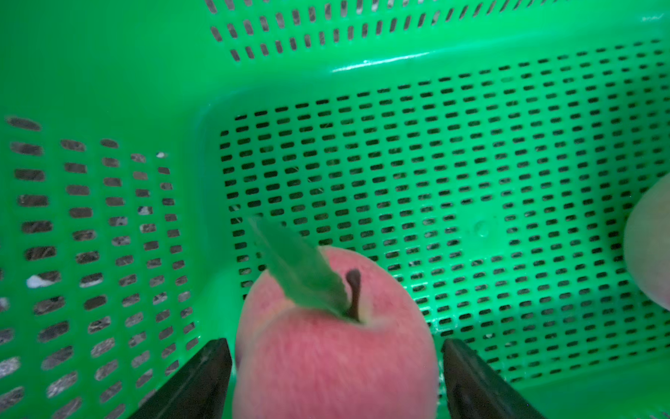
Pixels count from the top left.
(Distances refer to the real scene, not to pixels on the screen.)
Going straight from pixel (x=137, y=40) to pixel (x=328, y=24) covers 77 mm.
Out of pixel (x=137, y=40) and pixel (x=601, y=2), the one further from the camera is pixel (x=601, y=2).
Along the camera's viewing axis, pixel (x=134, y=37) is 93 mm out.
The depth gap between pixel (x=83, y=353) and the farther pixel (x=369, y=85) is 61 mm.
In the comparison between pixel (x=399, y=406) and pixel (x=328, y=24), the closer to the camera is pixel (x=399, y=406).
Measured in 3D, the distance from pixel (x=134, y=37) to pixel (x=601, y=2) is 224 mm.
